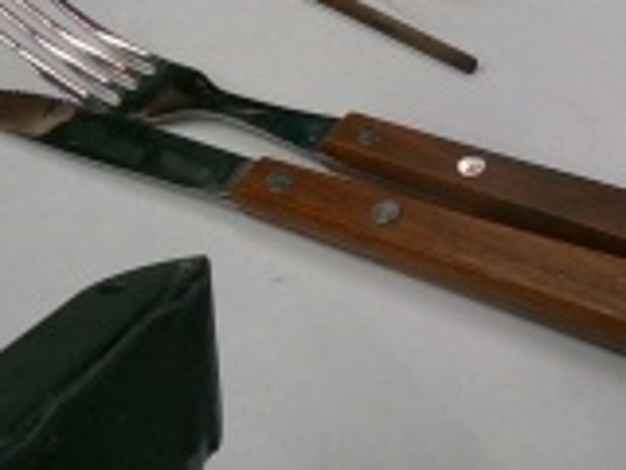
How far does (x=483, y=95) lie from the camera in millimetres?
205

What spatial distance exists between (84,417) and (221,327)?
0.11 metres

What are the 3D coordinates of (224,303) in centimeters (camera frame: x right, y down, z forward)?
(-1.7, 1.4, 18.2)

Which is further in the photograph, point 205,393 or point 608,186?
point 608,186

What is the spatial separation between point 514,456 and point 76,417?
9.2cm

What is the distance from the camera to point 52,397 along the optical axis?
0.223ft

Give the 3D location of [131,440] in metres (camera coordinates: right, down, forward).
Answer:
(-0.015, 0.017, 0.077)

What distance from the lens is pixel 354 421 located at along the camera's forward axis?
0.510 ft

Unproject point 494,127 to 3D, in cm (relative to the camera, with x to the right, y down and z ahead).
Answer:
(4.3, -2.5, 19.7)

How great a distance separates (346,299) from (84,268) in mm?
60

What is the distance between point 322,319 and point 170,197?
0.178 ft

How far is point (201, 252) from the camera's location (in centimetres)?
19.3

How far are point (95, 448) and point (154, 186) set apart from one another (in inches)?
5.64

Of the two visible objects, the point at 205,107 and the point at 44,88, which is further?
the point at 44,88

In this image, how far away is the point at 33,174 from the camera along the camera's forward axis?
225mm

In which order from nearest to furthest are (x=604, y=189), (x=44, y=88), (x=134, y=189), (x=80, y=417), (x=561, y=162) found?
(x=80, y=417)
(x=604, y=189)
(x=561, y=162)
(x=134, y=189)
(x=44, y=88)

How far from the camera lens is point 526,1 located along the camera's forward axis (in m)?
0.23

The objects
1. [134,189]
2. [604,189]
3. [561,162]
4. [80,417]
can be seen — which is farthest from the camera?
[134,189]

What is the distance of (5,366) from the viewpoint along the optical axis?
0.240 feet

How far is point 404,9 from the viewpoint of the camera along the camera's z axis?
0.24 meters

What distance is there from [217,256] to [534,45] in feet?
0.31

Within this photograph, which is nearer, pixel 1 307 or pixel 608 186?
pixel 608 186

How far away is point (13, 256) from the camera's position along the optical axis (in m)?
0.21
